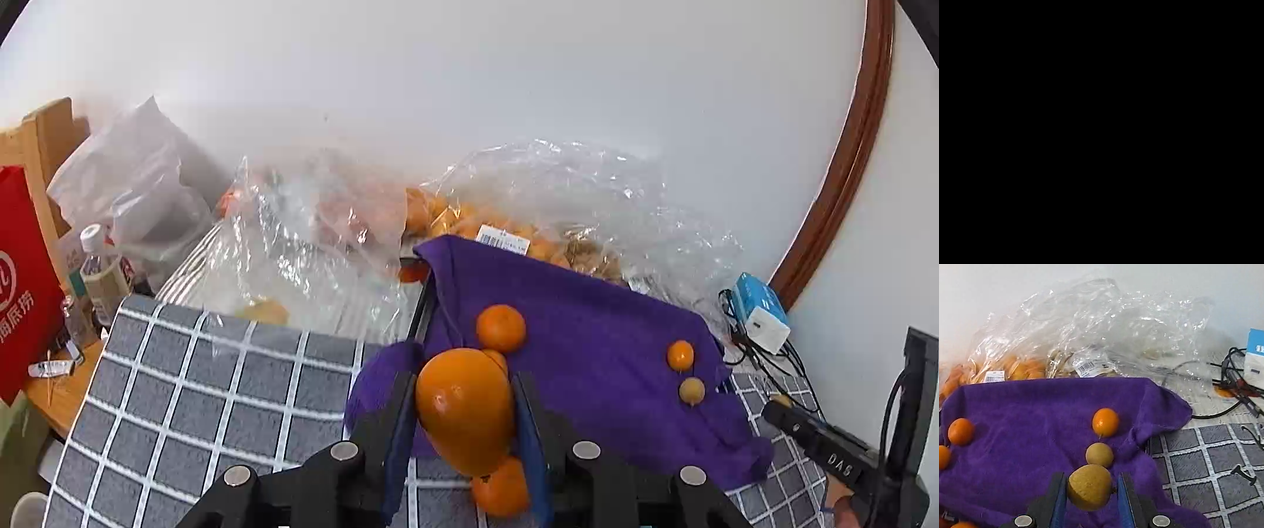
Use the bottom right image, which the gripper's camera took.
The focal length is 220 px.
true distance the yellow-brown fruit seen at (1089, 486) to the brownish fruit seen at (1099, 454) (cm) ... 11.0
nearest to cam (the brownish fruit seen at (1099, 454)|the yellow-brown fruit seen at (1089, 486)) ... yellow-brown fruit
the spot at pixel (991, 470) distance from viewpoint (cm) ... 23.1
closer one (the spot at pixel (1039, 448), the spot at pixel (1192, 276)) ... spot at pixel (1039, 448)
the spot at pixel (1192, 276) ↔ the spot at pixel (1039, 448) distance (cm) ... 38.6
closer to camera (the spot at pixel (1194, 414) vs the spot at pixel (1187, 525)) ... spot at pixel (1187, 525)
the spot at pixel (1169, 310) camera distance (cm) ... 29.7
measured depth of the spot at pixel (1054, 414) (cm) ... 29.7
